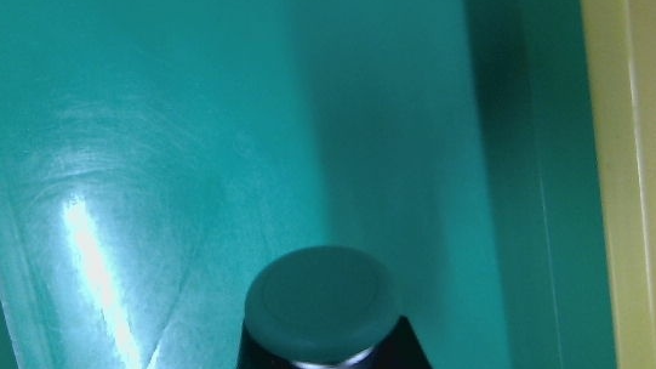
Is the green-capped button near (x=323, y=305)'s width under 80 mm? Yes.
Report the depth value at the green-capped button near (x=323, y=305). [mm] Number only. 145
